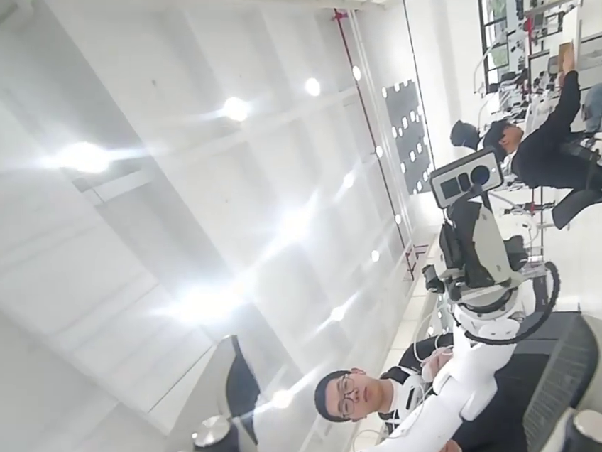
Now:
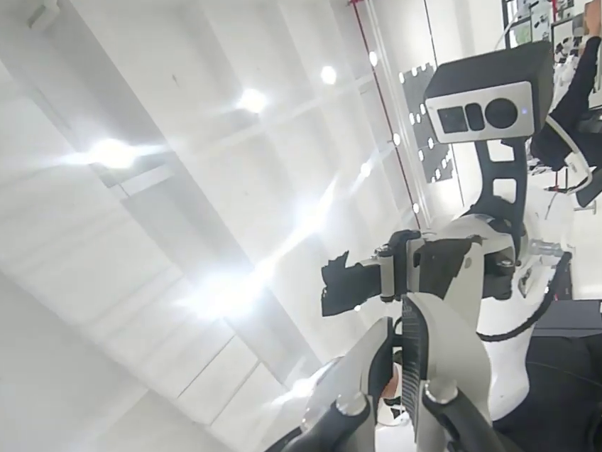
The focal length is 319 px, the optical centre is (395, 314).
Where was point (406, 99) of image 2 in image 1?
[389, 113]
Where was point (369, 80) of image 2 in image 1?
[352, 93]
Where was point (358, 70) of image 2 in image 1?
[341, 83]
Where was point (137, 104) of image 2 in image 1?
[114, 108]
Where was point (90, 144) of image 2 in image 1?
[62, 147]
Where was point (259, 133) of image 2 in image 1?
[241, 141]
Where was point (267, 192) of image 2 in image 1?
[249, 200]
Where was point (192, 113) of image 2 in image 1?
[172, 119]
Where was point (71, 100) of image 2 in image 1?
[44, 101]
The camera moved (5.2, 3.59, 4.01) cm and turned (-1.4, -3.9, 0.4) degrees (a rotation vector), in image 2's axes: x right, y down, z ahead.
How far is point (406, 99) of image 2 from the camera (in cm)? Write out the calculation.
In image 1: (389, 113)
Lens distortion: small
Without the rotation = (389, 113) rotated by (1.4, 3.9, -0.4) degrees = (409, 102)
Disparity in x = 409 - 406 = 3 px, too small to triangulate
Depth by eye ≈ 627.3 cm
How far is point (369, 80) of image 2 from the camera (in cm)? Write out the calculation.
In image 1: (352, 93)
Lens distortion: small
Without the rotation = (352, 93) rotated by (1.4, 3.9, -0.4) degrees = (372, 83)
Disparity in x = 372 - 369 = 3 px, too small to triangulate
Depth by eye ≈ 579.1 cm
